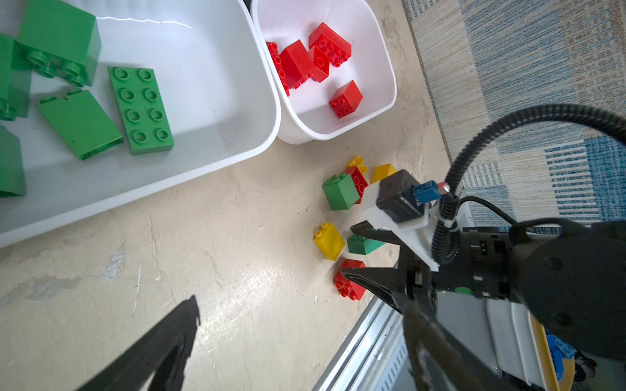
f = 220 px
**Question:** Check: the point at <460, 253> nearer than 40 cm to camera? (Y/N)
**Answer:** Y

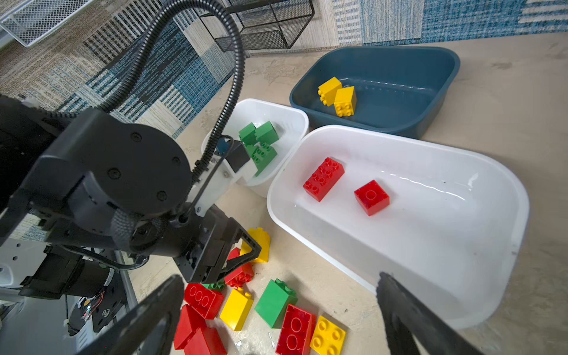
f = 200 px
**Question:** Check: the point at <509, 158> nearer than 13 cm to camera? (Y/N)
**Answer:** N

